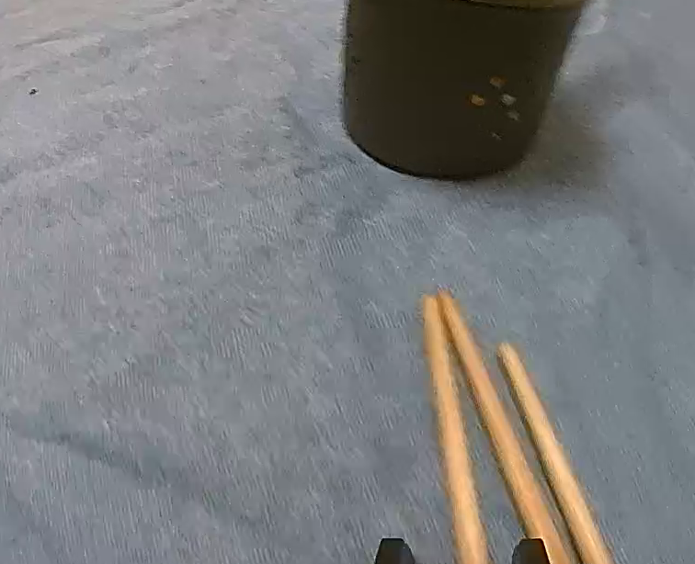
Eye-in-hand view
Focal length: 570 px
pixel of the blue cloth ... <99, 350>
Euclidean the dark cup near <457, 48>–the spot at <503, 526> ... 13 cm
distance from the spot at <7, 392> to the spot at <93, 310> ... 4 cm
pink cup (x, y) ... no pink cup visible
